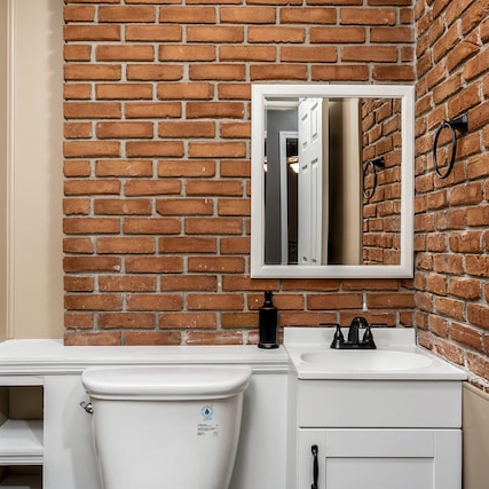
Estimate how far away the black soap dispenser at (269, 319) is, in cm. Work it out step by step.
Endpoints: (268, 290), (268, 349)
True size ≈ 20.7 cm
Size in pixels = 349 − 290 = 59 px
Focal length ≈ 520 px
Depth = focal length × true size ÷ size in pixels = 520 × 20.7 ÷ 59 = 182.4 cm
